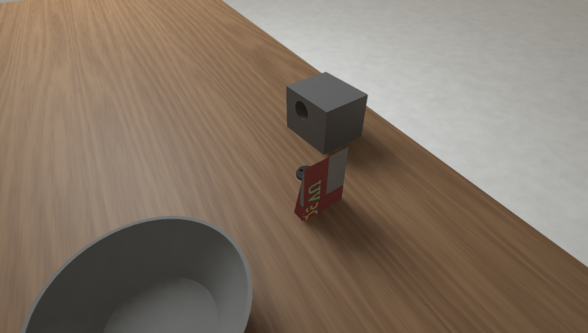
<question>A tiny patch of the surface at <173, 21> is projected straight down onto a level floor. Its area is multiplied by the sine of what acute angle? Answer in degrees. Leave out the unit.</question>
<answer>90</answer>
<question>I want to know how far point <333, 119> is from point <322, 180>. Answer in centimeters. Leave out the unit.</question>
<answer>10</answer>
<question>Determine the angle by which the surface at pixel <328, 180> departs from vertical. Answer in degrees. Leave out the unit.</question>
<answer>0</answer>
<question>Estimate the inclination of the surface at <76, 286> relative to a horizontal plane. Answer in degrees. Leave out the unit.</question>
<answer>61</answer>
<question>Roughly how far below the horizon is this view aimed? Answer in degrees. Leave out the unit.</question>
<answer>41</answer>
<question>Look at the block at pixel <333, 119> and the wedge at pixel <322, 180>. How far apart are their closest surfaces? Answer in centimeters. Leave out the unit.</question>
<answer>6</answer>
